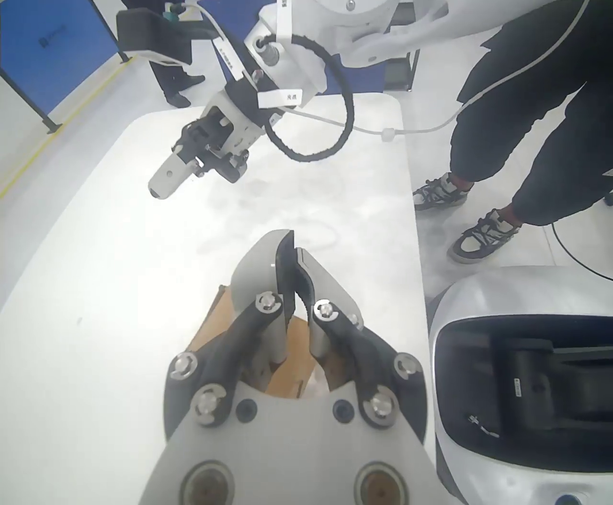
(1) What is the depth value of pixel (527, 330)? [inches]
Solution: Maybe 20.2 in.
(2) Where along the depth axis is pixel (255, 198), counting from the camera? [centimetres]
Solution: It's 33.7 cm away.
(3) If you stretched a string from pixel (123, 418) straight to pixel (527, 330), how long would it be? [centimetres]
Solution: roughly 78.6 cm
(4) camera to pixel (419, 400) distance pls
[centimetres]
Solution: It's about 6.5 cm away.
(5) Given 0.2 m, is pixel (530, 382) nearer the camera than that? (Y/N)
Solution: N
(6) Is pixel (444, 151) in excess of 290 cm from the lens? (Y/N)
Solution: N
